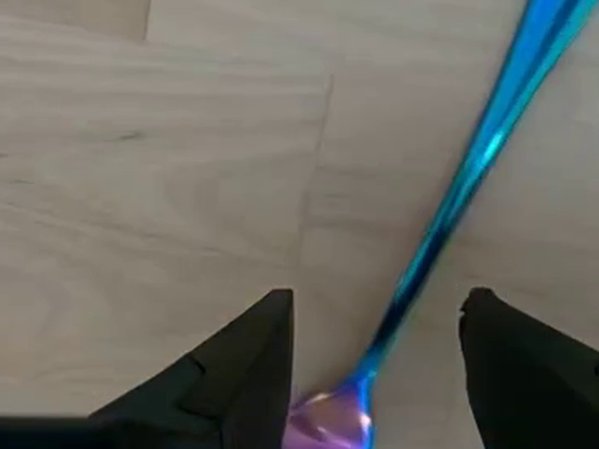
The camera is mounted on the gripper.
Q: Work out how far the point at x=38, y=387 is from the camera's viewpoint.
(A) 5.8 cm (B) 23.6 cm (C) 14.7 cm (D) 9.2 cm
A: C
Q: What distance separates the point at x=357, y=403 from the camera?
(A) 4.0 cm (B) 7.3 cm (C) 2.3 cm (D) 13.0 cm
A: D
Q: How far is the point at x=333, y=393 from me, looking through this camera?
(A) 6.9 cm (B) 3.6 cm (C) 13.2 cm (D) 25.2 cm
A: C
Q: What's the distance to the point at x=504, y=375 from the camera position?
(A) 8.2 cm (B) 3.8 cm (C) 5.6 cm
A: A
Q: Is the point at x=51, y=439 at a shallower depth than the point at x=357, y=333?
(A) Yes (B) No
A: A
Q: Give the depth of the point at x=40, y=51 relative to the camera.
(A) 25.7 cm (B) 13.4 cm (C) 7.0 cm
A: B
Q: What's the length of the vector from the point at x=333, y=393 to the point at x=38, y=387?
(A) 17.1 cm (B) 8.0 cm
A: B
